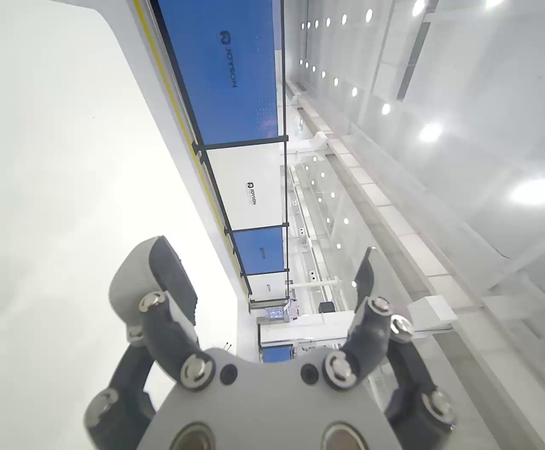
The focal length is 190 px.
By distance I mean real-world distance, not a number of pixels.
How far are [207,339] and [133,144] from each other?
555 millimetres

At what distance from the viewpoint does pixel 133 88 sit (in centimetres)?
30.3

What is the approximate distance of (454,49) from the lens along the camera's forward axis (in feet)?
8.341

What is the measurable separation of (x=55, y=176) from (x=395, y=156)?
4.672 meters

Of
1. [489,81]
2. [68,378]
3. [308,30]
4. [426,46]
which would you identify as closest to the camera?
[68,378]

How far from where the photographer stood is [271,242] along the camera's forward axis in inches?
95.23

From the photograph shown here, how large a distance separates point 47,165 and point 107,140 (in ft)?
0.289

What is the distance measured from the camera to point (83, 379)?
0.640ft

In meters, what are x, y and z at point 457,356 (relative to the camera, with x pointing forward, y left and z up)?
(2.606, -2.648, -1.795)

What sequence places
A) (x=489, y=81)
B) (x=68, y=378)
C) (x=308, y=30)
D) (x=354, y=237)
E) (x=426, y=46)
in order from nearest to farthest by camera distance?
(x=68, y=378)
(x=489, y=81)
(x=426, y=46)
(x=354, y=237)
(x=308, y=30)

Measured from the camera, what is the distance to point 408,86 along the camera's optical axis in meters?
3.252

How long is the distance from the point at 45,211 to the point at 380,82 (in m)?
5.291

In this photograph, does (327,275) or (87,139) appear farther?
(327,275)

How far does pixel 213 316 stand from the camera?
64.9 cm

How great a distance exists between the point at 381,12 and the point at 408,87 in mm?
1718

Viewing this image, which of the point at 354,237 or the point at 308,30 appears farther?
the point at 308,30

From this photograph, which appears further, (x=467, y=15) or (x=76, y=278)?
(x=467, y=15)

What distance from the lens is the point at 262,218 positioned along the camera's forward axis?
7.038 feet

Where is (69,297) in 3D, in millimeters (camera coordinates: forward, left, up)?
(184, 189, -69)

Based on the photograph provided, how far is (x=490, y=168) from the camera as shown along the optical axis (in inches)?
92.11

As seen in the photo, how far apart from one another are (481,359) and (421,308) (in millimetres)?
698

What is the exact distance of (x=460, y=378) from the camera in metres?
2.588

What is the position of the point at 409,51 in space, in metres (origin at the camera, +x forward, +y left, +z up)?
(3.168, -2.409, 2.904)
